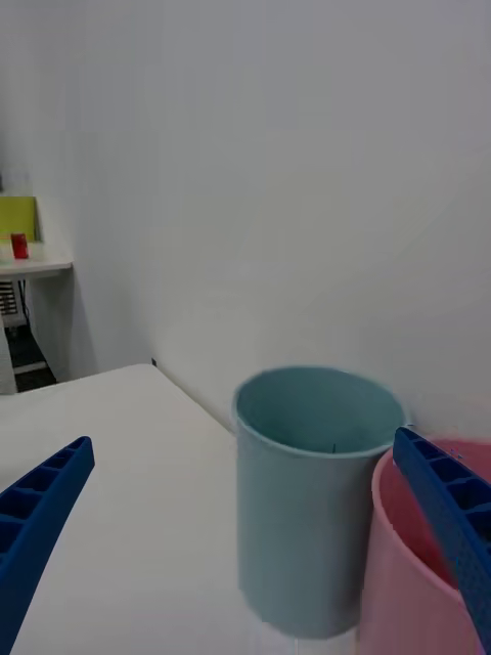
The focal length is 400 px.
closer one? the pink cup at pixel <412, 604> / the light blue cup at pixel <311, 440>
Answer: The pink cup
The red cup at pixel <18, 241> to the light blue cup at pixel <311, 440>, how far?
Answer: ~57.5 inches
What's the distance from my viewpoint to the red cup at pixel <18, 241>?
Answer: ~59.3 inches
